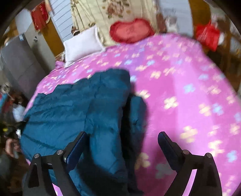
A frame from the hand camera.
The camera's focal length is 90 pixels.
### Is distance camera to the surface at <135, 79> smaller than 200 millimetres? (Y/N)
N.

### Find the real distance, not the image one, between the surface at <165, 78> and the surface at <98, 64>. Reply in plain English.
404 millimetres or so.

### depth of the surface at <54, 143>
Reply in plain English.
About 141 millimetres from the camera.

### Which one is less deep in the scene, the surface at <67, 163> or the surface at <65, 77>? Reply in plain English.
The surface at <67, 163> is in front.

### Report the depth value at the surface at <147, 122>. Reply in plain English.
210 millimetres.

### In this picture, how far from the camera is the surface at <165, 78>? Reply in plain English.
Close to 284 millimetres.

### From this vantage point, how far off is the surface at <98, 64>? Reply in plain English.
It's roughly 513 millimetres from the lens.

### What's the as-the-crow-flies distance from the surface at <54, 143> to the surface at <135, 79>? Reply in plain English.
roughly 310 millimetres

